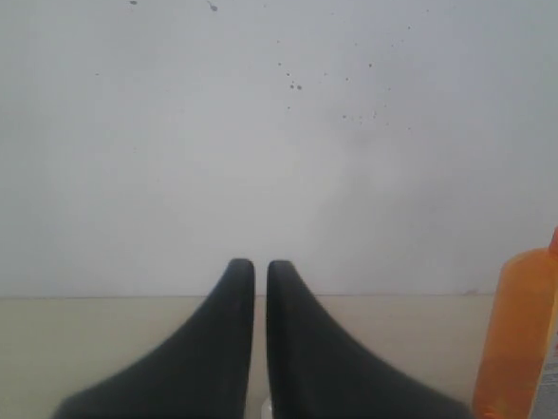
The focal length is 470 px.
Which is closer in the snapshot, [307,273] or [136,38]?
[136,38]

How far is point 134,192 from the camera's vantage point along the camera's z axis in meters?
0.638

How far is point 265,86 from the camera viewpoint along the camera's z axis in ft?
1.925

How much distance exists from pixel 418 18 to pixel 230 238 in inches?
15.04

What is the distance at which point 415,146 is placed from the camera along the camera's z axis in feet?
2.091

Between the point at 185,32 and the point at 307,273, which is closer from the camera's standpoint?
the point at 185,32

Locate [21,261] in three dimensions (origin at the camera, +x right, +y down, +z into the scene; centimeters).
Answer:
(-37.0, 7.4, 67.3)

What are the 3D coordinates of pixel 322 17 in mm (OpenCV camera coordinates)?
(52, -231, 555)

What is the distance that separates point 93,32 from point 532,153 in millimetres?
594

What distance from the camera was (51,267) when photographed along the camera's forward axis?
0.680 m

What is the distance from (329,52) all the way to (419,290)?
39.7 centimetres

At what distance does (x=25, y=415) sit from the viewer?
0.510m

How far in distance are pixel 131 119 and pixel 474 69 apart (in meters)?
0.441

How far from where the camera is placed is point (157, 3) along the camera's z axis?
53.6 centimetres

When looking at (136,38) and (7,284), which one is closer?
(136,38)

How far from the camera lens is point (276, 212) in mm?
667

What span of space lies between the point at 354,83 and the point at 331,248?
245 millimetres

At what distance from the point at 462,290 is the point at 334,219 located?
0.246 metres

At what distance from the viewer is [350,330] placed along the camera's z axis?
65.5 cm

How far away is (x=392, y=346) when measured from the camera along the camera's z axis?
629mm

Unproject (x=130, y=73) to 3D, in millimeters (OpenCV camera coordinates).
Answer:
(-184, -168, 569)
